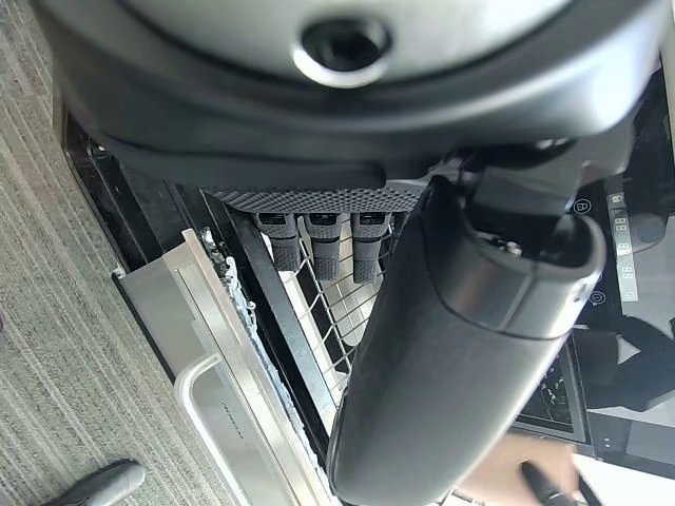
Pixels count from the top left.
I want to know how far the surface at [22, 229] is from the camera. Reply in plain English.

Maybe 523 mm.

I want to know how far the surface at [168, 449] is from the camera. Reply in plain English.

Maybe 651 mm.

I want to know how far the surface at [90, 397] is from the camera. Reply in plain English.

Maybe 573 mm.

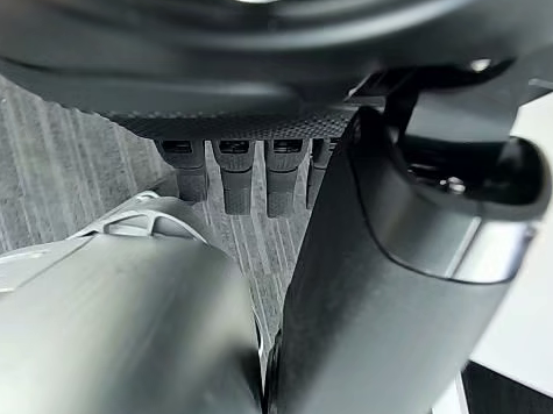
I want to know how far the surface at [212, 319] is from the camera. Reply in plain English.

Maybe 99 mm.

I want to know how far the surface at [77, 180] is from the camera. Reply in plain English.

Maybe 583 mm.

I want to know how far the surface at [119, 216] is from the camera. Reply in plain English.

Maybe 163 mm.

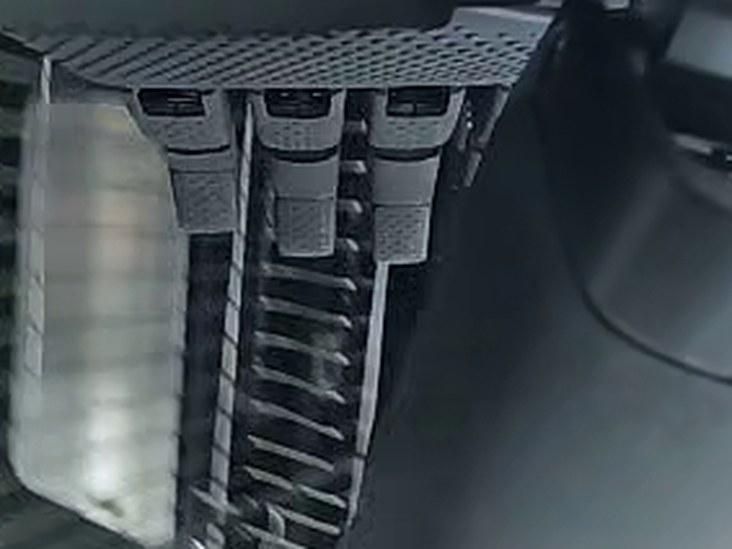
I want to know how far the surface at [161, 27] is from the camera. Reply in plain English.

Maybe 68 mm.

I want to know how far the surface at [347, 3] is from the camera. Reply in plain English.

Maybe 63 mm.

I want to know how far the surface at [86, 27] is from the camera. Reply in plain English.

Maybe 69 mm.

